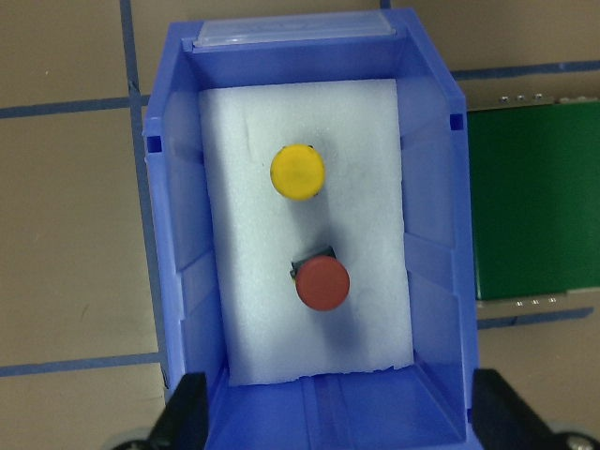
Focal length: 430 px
end effector lateral offset to the yellow button near 296,168 - left 1.8 centimetres
claw tip to the red button near 322,278 distance - 15.0 centimetres
fingertip plane to the yellow button near 296,168 - 15.2 centimetres
Vertical TCP aim correction toward the yellow button near 296,168 (wrist cam) - up
